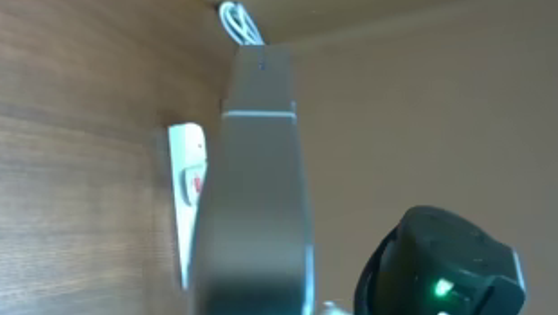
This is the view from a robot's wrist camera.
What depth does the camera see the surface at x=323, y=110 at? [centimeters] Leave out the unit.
109.1
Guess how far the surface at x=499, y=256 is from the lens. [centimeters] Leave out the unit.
30.0
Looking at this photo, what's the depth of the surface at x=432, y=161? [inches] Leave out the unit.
39.8
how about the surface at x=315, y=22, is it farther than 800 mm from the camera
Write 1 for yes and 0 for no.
1
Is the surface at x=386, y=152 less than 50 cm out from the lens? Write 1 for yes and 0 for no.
0
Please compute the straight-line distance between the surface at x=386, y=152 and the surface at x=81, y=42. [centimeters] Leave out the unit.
60.9
